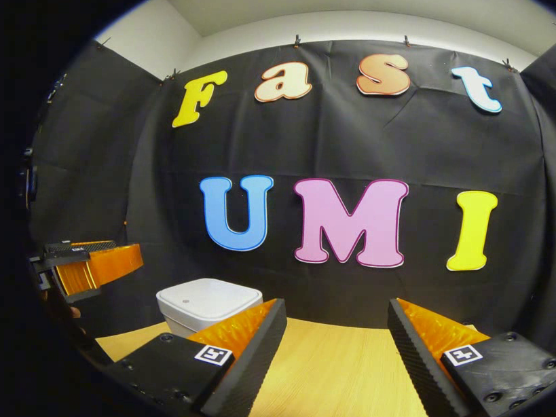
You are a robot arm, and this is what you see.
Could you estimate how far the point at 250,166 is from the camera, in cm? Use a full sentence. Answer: The z-distance from the camera to the point at 250,166 is 76.9 cm.
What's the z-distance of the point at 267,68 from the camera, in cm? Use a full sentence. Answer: The image puts the point at 267,68 at a depth of 77.4 cm.
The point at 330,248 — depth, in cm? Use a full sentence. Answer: The camera is separated from the point at 330,248 by 67.2 cm.
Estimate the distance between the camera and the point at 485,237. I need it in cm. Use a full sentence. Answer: As far as I can tell, the point at 485,237 is 47.2 cm from the camera.
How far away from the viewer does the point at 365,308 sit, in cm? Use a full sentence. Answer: The distance from the camera to the point at 365,308 is 64.9 cm.
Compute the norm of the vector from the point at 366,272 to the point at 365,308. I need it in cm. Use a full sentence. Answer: Measured point to point, the point at 366,272 and the point at 365,308 are 16.8 cm apart.
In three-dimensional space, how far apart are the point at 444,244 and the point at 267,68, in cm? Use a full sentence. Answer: The distance from the point at 444,244 to the point at 267,68 is 105.5 cm.
